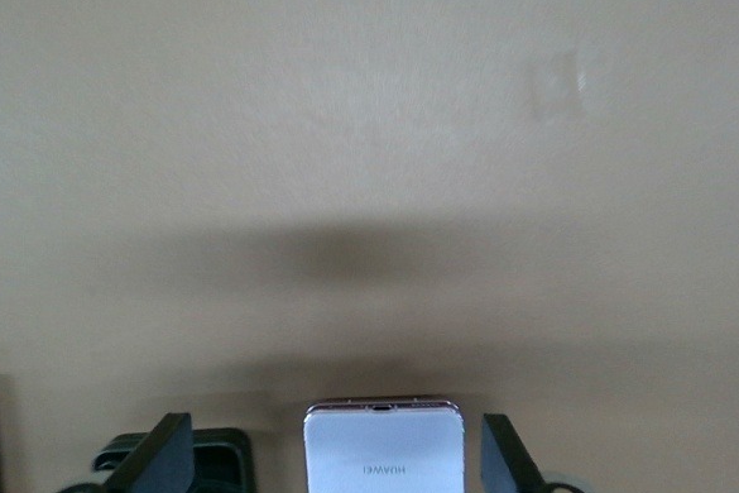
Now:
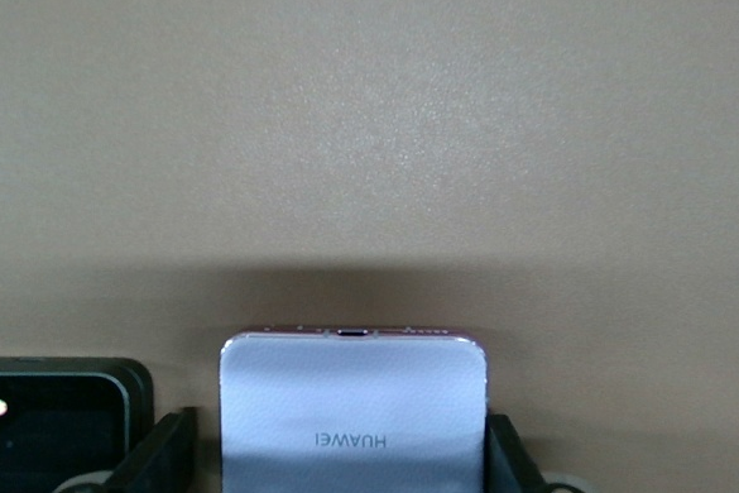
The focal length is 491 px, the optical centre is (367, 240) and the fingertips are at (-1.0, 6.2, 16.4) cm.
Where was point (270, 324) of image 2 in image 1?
[330, 398]
